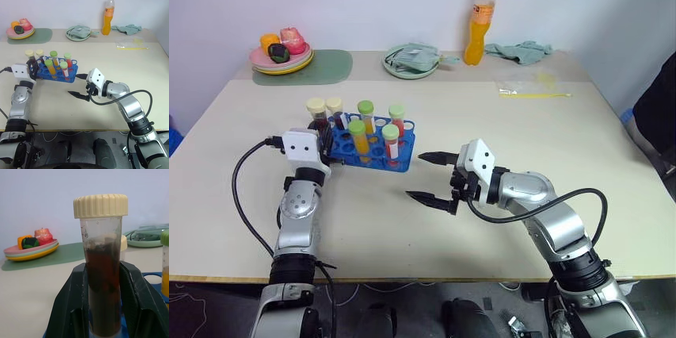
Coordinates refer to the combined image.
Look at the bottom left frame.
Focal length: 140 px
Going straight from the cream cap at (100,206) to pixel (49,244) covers 46.5 centimetres.
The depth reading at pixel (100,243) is 8.4 centimetres.
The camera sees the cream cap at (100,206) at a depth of 7.4 centimetres.
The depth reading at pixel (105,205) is 7.4 centimetres.
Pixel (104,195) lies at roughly 7.3 centimetres from the camera.
